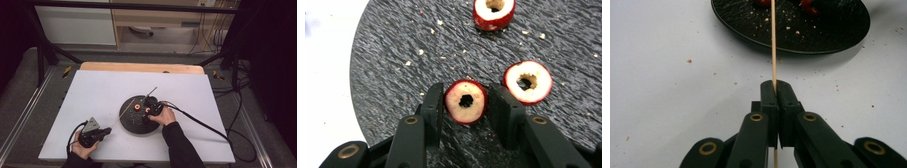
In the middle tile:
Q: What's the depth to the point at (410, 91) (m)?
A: about 0.125 m
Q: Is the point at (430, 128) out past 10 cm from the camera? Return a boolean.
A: false
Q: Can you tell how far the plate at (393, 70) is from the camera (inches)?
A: about 5.0 in
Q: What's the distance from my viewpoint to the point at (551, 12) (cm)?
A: about 10.7 cm
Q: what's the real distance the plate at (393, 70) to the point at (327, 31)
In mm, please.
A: about 103 mm
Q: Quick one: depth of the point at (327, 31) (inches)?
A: about 6.4 in
